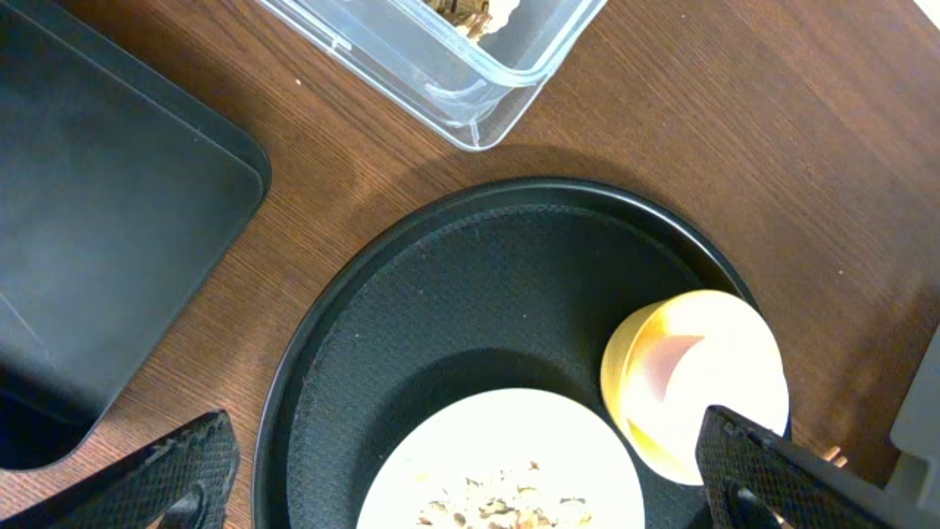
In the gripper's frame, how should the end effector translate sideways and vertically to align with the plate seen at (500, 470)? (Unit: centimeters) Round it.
right: 2 cm, down: 18 cm
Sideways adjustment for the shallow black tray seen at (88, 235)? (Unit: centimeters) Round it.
left: 21 cm
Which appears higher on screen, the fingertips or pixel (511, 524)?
the fingertips
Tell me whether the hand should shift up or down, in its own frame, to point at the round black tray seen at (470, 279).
down
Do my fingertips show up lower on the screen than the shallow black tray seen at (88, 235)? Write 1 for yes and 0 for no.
1
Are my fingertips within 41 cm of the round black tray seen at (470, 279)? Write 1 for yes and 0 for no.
1
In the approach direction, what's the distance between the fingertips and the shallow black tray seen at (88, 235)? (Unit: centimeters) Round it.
16 cm
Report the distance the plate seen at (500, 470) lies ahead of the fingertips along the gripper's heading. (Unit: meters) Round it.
0.14 m
